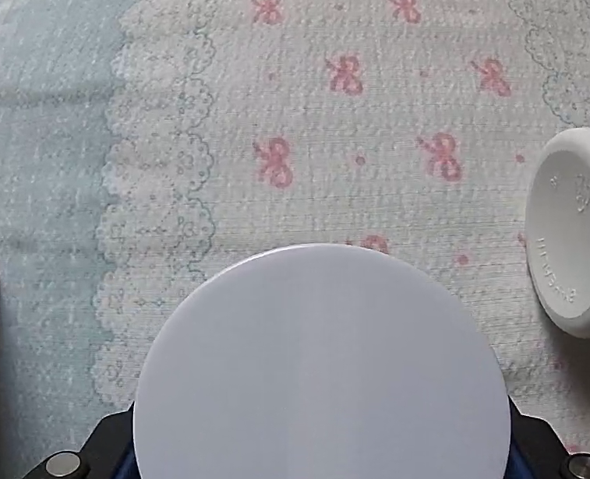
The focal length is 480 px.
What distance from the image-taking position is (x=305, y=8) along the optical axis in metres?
0.154

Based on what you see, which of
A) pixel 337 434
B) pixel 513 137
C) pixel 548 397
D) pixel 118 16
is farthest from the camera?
pixel 118 16

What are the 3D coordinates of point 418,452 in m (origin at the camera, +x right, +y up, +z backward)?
(0.021, -0.036, -0.074)

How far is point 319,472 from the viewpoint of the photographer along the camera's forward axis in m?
0.074

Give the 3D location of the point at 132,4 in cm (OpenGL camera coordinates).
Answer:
(-6.5, 9.2, -16.5)

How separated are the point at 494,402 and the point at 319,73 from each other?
0.109 m

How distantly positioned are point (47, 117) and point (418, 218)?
13.1cm

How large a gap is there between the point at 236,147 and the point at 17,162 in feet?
0.269

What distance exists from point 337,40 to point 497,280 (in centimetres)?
9.1

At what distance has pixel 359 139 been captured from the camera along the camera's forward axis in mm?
135

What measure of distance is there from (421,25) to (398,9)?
0.034 ft

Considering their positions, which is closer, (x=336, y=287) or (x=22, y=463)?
(x=336, y=287)

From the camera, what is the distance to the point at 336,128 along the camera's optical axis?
137 mm

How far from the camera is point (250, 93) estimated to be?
0.144 meters

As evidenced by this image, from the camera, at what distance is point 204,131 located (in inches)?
5.58

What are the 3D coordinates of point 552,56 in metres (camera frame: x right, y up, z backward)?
(0.087, 0.063, -0.139)

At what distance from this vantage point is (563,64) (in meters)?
0.137

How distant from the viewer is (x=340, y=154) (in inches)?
5.30

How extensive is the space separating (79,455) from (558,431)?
11.3cm

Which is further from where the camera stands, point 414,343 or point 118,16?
point 118,16

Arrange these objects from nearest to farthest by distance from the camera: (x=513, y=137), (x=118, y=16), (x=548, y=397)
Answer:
(x=548, y=397)
(x=513, y=137)
(x=118, y=16)

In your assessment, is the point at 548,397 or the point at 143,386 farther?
the point at 548,397

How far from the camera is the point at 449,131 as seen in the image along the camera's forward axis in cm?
13.3
